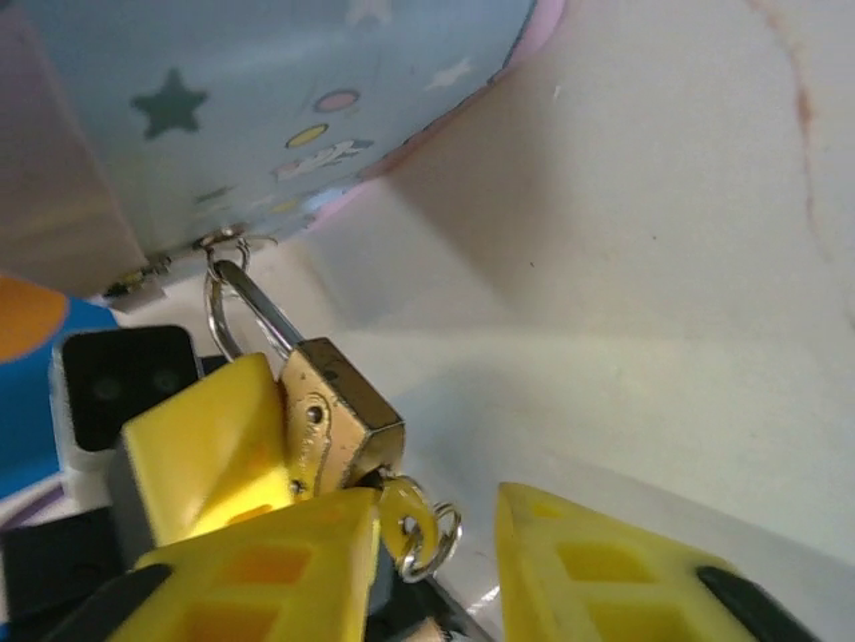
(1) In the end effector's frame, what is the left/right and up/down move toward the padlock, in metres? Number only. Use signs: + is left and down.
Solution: 0.016, -0.018
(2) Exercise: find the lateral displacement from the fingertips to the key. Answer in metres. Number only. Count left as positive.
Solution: 0.006
